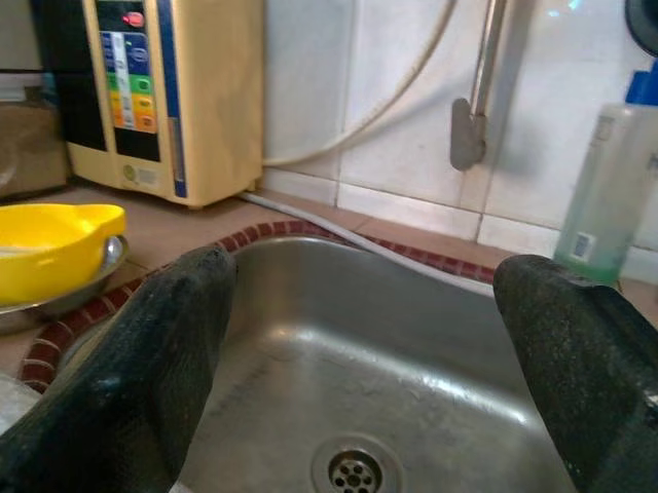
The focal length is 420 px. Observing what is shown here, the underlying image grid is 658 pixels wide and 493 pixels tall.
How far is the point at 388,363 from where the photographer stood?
49.5cm

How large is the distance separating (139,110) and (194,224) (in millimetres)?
140

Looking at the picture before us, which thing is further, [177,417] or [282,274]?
[282,274]

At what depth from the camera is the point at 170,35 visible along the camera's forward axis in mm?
406

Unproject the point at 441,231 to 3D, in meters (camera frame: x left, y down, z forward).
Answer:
(-0.144, -0.011, 0.515)

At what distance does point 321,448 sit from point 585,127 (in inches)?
16.57

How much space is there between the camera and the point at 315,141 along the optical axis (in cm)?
56.1

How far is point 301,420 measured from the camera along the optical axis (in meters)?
0.439

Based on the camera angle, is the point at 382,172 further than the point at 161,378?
Yes

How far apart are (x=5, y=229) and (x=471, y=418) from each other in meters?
0.478

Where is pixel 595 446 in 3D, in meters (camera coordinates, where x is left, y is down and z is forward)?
(-0.044, 0.033, 0.066)

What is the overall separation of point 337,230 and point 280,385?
0.637 ft

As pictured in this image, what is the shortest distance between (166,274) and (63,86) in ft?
1.802

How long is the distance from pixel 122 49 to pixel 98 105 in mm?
80

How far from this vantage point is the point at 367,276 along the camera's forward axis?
0.477m

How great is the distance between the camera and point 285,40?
1.761ft

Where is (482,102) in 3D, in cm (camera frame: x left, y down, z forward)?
(-15.9, -14.1, 41.7)

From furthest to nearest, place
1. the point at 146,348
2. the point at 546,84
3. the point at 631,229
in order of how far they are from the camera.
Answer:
the point at 546,84 → the point at 631,229 → the point at 146,348

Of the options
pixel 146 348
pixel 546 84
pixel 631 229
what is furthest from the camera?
pixel 546 84

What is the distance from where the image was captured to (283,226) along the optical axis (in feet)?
1.663

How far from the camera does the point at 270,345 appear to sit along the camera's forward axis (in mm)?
516

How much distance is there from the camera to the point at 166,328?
6.4cm
